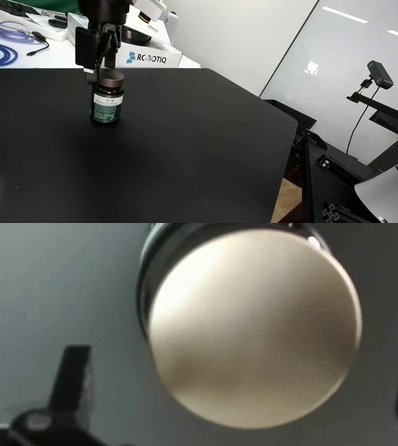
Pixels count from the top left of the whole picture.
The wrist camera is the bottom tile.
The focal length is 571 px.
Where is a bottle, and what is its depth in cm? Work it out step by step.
Location: (252, 329)
Edge pixels: (153, 362), (326, 243)
Apparent size = sqrt((326 - 153)^2 + (362 - 243)^2) = 210 px
True size ≈ 5.7 cm
Depth = focal length * true size / apparent size = 571 * 5.7 / 210 = 15.5 cm
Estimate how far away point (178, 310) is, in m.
0.157
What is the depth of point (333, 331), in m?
0.157
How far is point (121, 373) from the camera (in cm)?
28.3
